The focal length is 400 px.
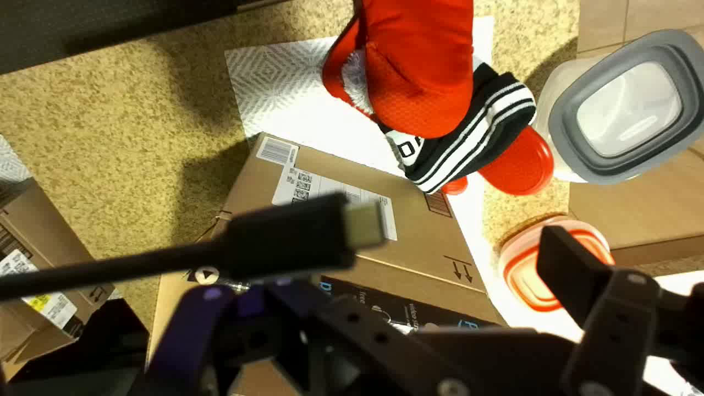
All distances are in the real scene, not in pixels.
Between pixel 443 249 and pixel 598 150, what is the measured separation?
245mm

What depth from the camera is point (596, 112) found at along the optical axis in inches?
19.58

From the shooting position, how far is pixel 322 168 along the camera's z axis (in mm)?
569

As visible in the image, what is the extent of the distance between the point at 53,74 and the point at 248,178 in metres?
0.345

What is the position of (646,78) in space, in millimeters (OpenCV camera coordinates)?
(344, -142, 476)

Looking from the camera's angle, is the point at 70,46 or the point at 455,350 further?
the point at 70,46

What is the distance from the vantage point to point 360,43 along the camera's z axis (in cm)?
50.6

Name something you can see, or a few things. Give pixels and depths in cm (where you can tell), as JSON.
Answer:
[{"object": "dangling cable plug", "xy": [297, 234]}, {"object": "box", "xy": [418, 236], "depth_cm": 50.0}]

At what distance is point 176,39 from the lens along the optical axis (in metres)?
0.540

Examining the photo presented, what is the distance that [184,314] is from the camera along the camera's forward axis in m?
0.100

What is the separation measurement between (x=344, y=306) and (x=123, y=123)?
624 mm

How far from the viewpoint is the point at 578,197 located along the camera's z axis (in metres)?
1.011

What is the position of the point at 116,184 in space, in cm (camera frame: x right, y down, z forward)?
(-38.7, -2.4, 65.8)

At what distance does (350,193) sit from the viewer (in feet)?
1.748

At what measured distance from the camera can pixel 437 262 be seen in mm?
465

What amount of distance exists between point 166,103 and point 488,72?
17.58 inches

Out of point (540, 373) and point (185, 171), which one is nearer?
point (540, 373)
